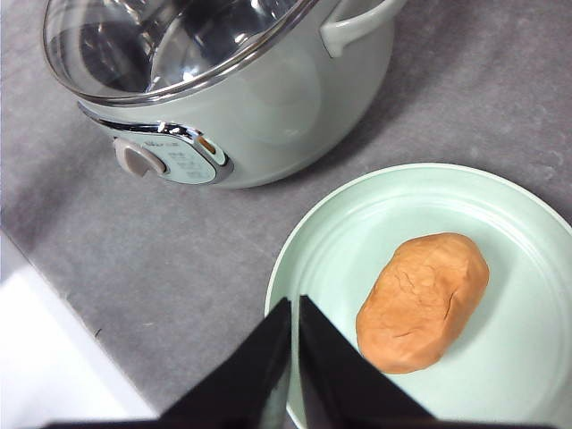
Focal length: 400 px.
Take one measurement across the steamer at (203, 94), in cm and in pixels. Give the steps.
True size ~ 20.9 cm
Endpoints: (74, 94), (375, 94)
Size in the image = 375 - 74 = 301 px
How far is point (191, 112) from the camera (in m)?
0.240
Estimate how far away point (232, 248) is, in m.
0.338
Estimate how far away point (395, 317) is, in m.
0.219
